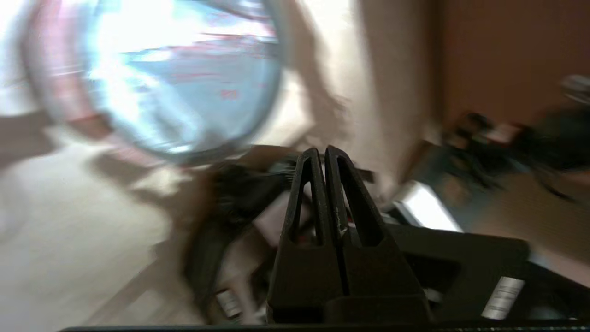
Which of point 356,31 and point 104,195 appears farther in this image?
point 356,31

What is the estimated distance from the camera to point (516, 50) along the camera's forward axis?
984mm

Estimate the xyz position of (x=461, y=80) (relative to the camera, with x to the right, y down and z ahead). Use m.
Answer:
(0.676, -0.359, 1.190)

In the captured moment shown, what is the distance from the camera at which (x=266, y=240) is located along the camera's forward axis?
1.825ft

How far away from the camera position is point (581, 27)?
0.83m

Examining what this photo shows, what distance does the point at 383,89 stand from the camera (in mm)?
1088

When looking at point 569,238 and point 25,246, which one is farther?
point 569,238

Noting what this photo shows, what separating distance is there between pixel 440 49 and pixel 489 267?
1.13 meters

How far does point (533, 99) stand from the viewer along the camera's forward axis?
1.04m

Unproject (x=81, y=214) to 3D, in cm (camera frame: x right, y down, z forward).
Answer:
(-42.4, 9.0, 60.0)

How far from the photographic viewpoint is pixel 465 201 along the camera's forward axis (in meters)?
0.53

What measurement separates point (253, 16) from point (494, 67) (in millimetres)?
1021

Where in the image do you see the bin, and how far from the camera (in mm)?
(175, 78), 411 mm

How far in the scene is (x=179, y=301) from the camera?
2.550ft

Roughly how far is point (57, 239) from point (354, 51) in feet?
2.97

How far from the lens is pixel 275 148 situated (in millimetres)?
851

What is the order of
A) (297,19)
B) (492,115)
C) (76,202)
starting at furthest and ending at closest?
(492,115) → (297,19) → (76,202)

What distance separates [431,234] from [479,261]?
0.07 meters
